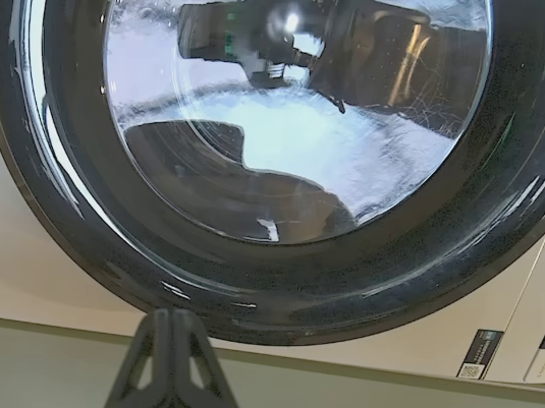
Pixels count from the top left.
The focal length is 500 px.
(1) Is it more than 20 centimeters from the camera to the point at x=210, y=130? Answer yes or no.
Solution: Yes
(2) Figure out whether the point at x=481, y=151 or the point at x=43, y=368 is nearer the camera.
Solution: point at x=481, y=151
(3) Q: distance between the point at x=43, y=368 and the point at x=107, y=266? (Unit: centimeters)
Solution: 24.1
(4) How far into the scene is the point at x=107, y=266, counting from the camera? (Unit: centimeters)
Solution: 44.5
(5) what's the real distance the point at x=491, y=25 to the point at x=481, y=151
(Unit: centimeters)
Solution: 9.2
